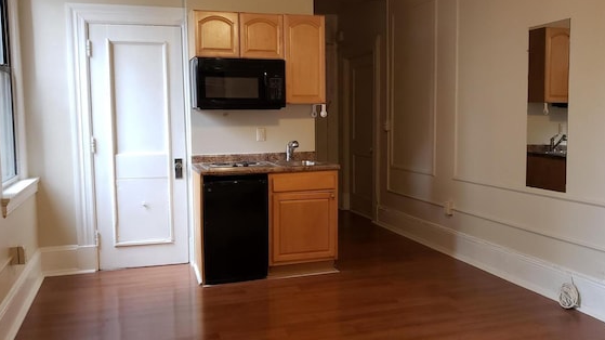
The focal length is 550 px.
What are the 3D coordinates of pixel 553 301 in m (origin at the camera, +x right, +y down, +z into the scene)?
(1.70, 0.89, 3.67)

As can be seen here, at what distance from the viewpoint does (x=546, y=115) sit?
150 inches

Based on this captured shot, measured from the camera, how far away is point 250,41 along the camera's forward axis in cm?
430

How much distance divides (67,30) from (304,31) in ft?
6.11

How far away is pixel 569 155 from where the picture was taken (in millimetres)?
3593

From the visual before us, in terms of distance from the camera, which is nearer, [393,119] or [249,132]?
[249,132]

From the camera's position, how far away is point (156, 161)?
4.66 m

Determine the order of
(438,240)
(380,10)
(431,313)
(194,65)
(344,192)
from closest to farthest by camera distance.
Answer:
1. (431,313)
2. (194,65)
3. (438,240)
4. (380,10)
5. (344,192)

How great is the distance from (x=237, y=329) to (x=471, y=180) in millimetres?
2474

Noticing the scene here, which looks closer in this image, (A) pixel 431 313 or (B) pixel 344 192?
(A) pixel 431 313

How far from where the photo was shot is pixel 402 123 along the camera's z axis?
19.1 feet

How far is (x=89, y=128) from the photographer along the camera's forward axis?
4.49 metres

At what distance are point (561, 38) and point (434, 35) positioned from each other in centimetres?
161

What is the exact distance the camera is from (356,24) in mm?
6862

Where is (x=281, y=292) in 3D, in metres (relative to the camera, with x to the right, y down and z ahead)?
(-0.15, 0.88, 3.93)

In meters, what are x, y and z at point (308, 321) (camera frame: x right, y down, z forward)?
(0.04, 0.93, 3.38)

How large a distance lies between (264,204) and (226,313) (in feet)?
3.08

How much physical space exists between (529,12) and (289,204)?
2.26m

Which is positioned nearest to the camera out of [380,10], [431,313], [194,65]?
[431,313]

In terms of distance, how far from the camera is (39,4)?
4332 mm

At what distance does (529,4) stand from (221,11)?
7.58ft

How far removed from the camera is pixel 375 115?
644 cm

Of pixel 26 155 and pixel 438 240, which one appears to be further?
pixel 438 240
